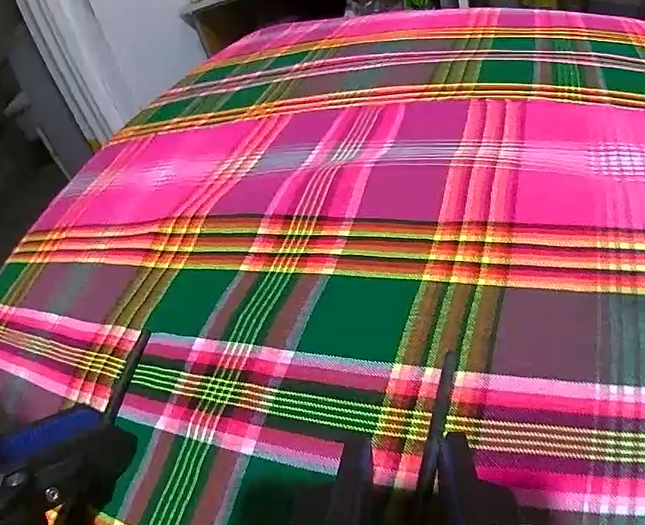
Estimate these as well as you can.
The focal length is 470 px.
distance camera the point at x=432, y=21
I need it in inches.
15.4 inches.
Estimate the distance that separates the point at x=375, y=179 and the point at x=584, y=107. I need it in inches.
4.9 inches.
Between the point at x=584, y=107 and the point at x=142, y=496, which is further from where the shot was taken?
The point at x=584, y=107.
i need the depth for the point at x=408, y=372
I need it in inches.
5.5 inches.
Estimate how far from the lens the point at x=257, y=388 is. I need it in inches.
6.0 inches.
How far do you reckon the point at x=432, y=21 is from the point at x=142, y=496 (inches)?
16.9 inches.
